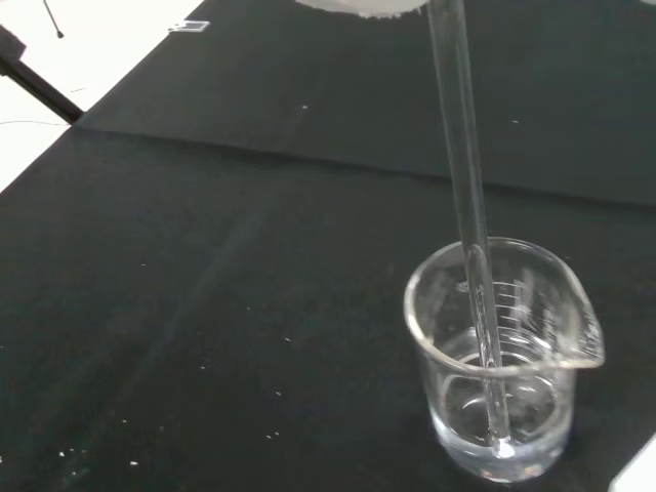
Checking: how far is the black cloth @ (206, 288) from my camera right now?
42 cm.
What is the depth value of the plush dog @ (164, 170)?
The camera can't see the plush dog from here.
